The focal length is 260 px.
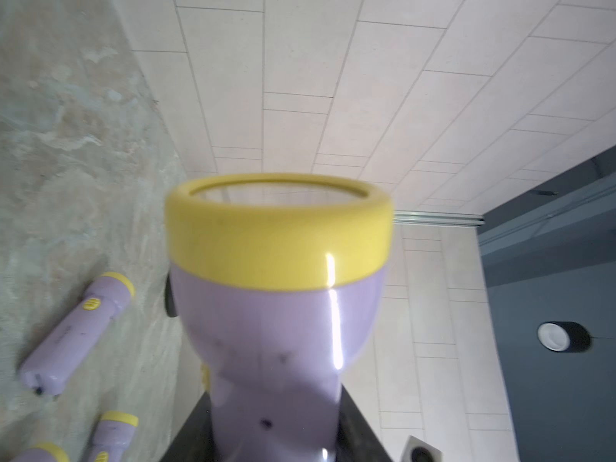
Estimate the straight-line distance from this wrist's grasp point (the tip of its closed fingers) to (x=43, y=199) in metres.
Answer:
0.27

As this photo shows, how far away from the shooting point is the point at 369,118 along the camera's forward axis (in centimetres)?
54.3

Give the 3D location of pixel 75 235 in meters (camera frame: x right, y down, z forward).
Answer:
(-0.246, 0.004, 0.244)

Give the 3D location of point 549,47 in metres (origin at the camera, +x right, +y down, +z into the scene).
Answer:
(0.348, -0.250, 0.441)

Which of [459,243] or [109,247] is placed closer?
[109,247]

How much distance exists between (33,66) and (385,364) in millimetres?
869

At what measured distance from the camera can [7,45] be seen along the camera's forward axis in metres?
0.17

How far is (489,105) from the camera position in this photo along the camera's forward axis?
0.53m

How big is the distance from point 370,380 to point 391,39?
2.395 ft

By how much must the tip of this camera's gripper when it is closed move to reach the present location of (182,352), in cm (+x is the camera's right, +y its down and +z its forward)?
(-32.8, 25.3, 55.5)

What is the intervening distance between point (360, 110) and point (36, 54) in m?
0.47

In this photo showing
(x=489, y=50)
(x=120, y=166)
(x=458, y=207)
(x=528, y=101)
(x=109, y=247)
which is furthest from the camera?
(x=458, y=207)

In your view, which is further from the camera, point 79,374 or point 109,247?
point 109,247

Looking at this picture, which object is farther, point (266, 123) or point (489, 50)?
point (266, 123)

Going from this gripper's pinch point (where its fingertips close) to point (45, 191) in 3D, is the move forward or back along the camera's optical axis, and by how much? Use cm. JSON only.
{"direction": "forward", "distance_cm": 11.5}

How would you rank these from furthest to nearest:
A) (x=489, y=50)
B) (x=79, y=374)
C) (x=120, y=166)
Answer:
(x=489, y=50), (x=120, y=166), (x=79, y=374)

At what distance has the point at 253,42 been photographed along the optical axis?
396mm

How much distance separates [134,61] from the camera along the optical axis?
36.4cm

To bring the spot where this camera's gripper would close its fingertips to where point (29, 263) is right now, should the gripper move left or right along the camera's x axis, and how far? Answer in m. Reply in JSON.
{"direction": "left", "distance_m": 0.226}

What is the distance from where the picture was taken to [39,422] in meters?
0.20

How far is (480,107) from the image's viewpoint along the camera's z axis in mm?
534

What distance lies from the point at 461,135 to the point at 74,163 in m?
0.67

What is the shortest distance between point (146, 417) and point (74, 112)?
1.519 feet

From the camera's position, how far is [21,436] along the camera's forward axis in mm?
182

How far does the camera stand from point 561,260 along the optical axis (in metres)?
2.47

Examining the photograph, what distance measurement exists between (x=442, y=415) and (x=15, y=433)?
2.957ft

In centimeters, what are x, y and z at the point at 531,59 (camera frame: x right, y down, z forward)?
(33.5, -24.4, 45.6)
